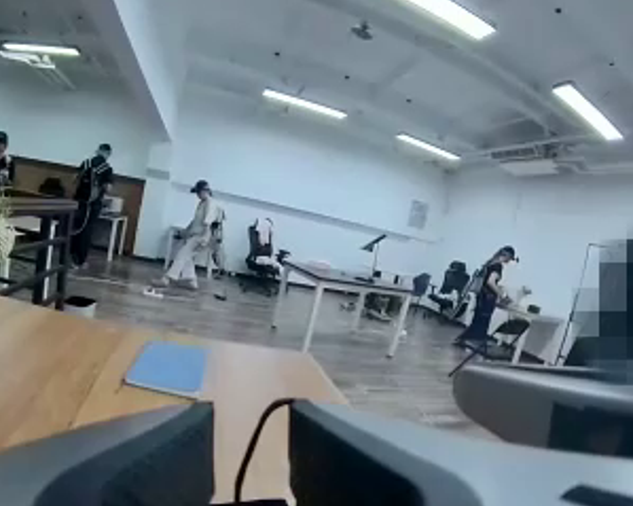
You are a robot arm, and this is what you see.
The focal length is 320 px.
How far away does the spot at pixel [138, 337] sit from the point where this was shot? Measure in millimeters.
About 679 mm.
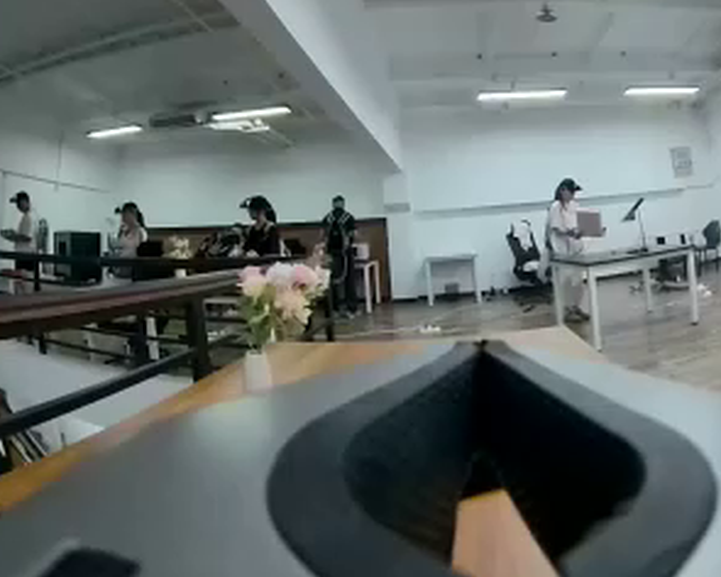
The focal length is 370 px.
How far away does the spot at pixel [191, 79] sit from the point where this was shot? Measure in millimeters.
About 4206 mm.
